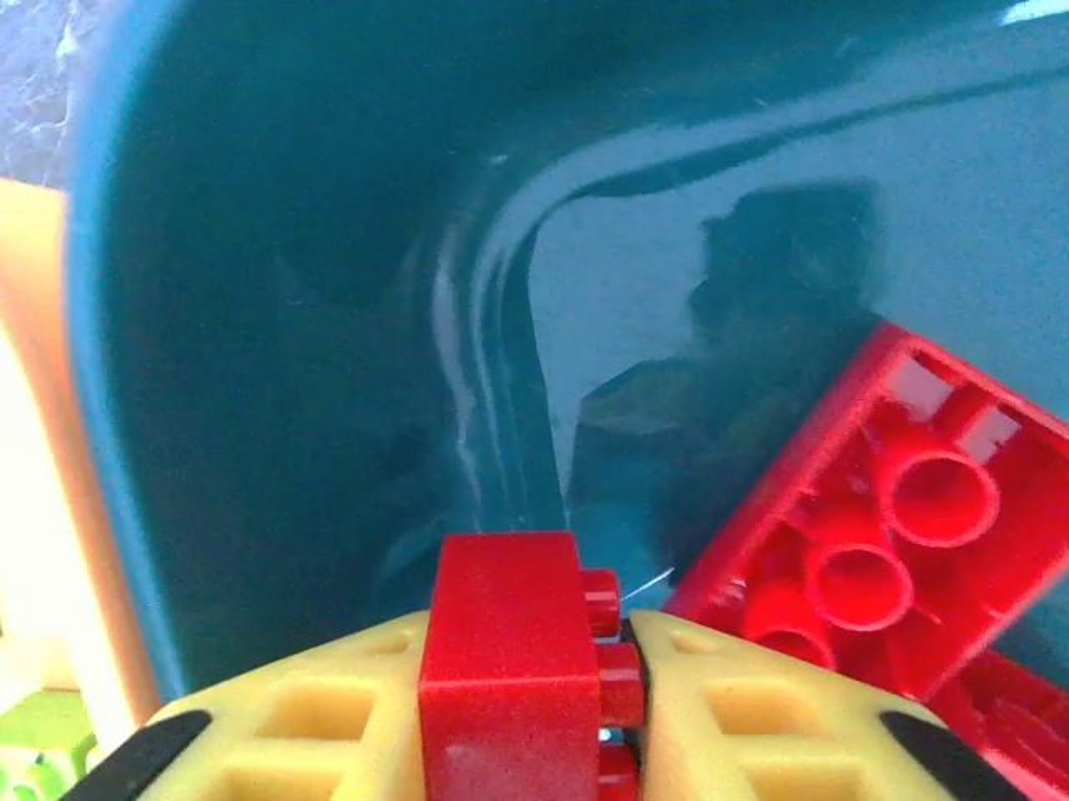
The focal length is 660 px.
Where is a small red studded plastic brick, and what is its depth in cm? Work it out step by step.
Position in the image: (506, 643)
Edge pixels: (421, 666), (640, 666)
Apparent size = 640 - 421 = 219 px
Actual size ≈ 2.4 cm
Distance from the camera = focal length * actual size / apparent size = 660 * 2.4 / 219 = 7.2 cm
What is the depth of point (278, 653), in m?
0.090
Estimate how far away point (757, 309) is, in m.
0.110
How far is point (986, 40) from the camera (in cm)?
9.3
